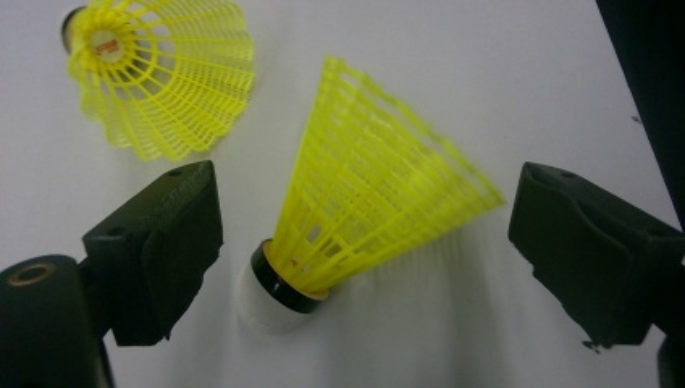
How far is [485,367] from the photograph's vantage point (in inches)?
4.51

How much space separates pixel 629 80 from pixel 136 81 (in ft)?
0.650

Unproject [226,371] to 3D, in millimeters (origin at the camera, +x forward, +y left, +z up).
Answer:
(122, 41, -62)

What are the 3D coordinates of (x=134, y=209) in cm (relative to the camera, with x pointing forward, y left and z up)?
(7.3, 4.3, -0.3)

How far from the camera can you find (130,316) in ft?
0.218

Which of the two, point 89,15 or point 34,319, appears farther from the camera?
point 89,15

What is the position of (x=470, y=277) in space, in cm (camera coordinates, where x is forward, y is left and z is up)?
(12.2, -4.5, -2.9)

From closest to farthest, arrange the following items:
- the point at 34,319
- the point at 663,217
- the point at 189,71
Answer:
the point at 34,319 → the point at 663,217 → the point at 189,71

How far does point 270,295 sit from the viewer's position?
0.110m

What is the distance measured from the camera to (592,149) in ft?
0.425

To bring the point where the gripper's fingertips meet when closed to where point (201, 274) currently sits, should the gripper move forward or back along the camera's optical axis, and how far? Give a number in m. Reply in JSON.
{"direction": "back", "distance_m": 0.022}

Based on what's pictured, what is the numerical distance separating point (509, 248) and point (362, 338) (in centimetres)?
6.1

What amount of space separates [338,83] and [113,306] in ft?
0.362

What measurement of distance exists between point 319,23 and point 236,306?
0.406 feet

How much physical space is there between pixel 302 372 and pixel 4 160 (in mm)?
160

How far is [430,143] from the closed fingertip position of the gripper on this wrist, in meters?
0.043

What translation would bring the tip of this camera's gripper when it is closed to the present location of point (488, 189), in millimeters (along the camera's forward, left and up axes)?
(19, -48, -3)

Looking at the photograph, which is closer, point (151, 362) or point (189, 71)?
point (151, 362)

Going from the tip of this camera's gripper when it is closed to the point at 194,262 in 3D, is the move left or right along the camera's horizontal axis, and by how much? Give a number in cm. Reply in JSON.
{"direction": "left", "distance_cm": 4.0}

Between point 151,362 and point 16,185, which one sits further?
point 16,185

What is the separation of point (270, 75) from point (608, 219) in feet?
0.429

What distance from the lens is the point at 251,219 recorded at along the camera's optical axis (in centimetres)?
13.6

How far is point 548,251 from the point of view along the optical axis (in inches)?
3.26

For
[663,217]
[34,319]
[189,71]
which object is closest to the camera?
[34,319]

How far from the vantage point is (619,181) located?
12.5 cm

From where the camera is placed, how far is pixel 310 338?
0.402ft

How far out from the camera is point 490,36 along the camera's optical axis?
0.146m
